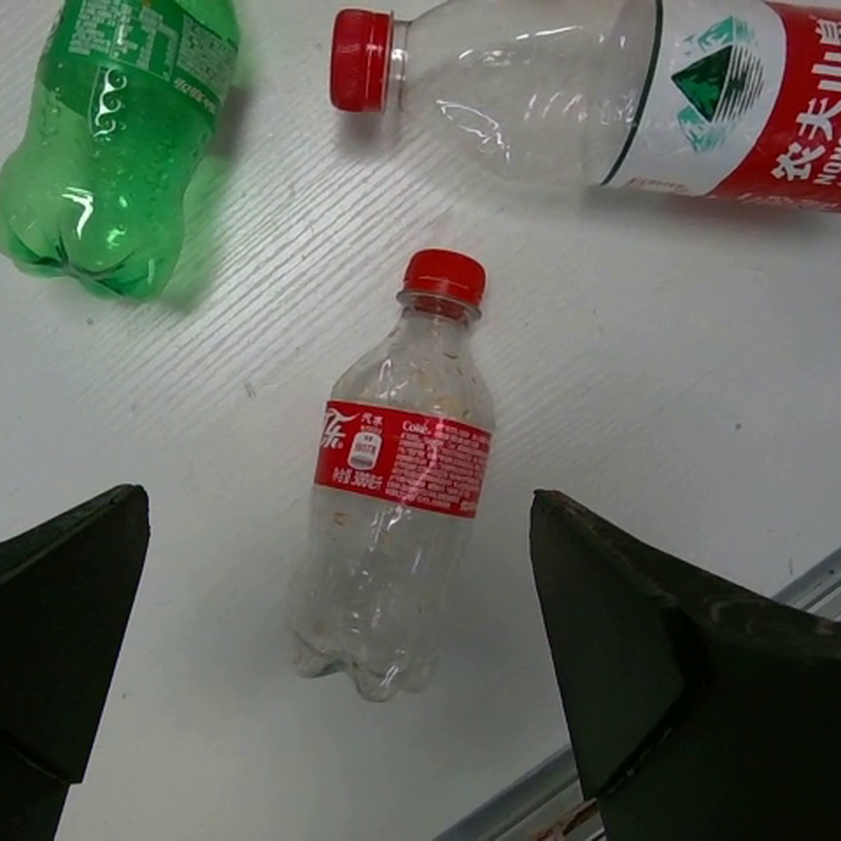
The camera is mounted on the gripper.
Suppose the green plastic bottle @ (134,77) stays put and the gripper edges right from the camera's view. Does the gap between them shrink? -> no
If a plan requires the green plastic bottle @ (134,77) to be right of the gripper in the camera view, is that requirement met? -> no
